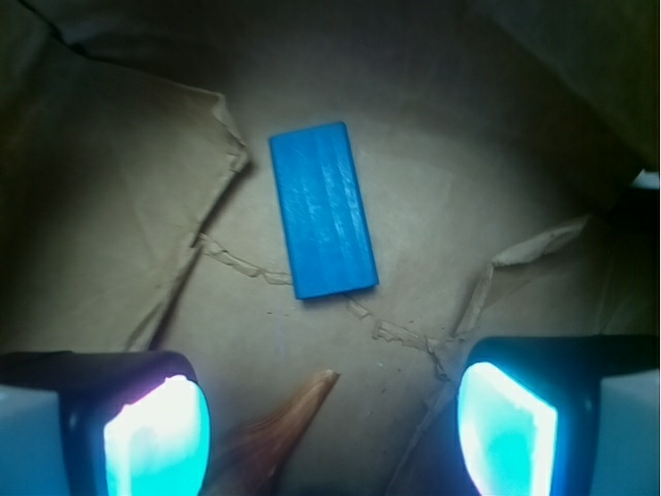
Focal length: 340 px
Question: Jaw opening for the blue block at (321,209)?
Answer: 2.9cm

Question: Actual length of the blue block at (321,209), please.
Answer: 6.1cm

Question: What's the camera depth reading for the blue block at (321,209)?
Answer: 11.9cm

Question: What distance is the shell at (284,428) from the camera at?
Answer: 12.2cm

